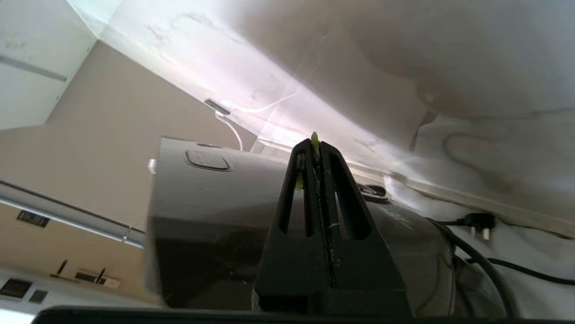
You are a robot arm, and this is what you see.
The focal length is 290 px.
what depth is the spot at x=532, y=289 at Depth: 29.9 cm.
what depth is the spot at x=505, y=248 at Depth: 33.5 cm.
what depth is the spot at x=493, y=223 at Depth: 35.5 cm.
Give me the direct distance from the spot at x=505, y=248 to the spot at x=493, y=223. I get 3.2 cm.
